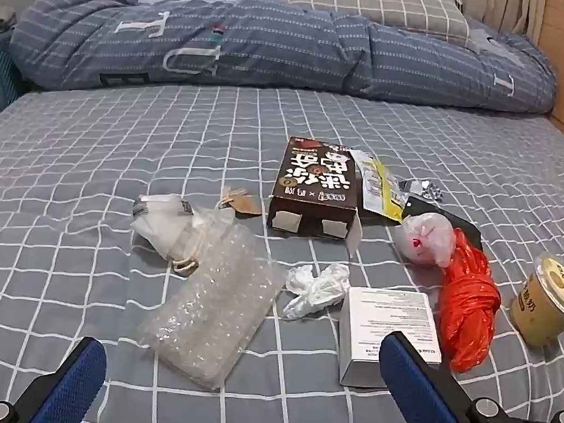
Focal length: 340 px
<question>Moving the white carton at [371, 315] which way, right or left, would make it less off-centre in the picture?
(A) right
(B) left</question>
<answer>B</answer>
<question>If you were moving the white carton at [371, 315] instead, would you move it right or left, as the camera sees it, to put it dead centre?
(A) right
(B) left</question>
<answer>B</answer>
